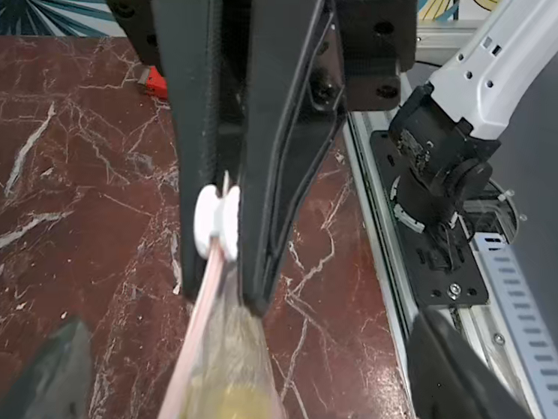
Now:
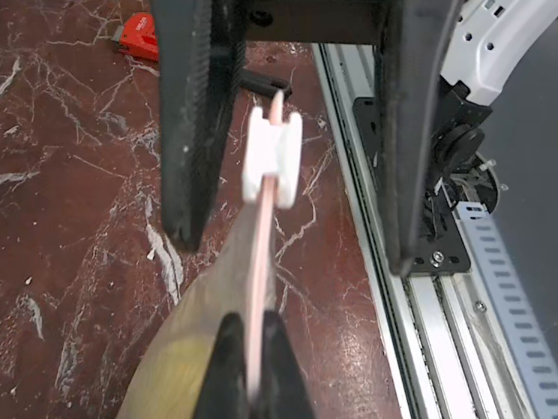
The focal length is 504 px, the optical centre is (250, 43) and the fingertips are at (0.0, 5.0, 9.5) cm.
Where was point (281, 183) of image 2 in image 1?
[223, 243]
